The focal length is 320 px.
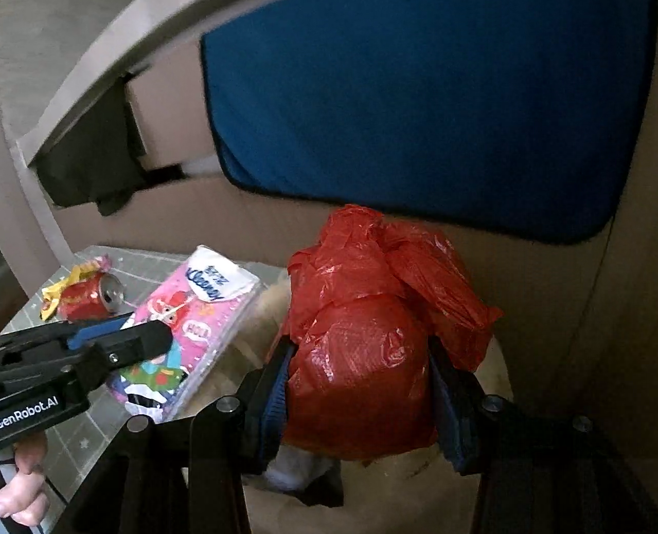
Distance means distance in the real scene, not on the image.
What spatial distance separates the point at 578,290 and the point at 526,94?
185 millimetres

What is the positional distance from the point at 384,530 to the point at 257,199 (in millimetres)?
311

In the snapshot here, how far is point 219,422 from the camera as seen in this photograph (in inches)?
2.77

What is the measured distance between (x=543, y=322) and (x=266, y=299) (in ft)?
0.89

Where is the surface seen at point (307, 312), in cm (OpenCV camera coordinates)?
(-0.8, 1.7, 11.6)

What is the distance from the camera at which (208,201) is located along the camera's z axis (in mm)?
362

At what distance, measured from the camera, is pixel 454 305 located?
0.389ft

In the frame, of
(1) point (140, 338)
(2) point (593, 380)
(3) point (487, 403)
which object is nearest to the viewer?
(3) point (487, 403)

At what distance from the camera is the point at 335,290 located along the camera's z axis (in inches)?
4.54

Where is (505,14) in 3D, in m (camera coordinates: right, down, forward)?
(0.108, -0.163, 0.129)

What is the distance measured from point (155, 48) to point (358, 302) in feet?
1.23

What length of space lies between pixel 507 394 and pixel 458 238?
0.456 feet

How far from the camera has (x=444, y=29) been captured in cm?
15.4

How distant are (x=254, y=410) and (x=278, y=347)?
3.4 cm

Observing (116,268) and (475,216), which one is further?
(116,268)

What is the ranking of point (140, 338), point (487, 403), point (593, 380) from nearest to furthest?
point (487, 403) → point (140, 338) → point (593, 380)

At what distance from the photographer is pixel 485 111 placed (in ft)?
0.58

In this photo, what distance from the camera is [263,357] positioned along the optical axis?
10.54 inches

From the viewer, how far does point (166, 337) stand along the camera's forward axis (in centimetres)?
15.4

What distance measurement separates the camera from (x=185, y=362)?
152 mm

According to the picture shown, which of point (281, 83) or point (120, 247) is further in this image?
point (120, 247)

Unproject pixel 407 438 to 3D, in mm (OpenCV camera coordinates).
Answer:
(27, 61, 98)

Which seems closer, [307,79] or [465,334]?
[465,334]
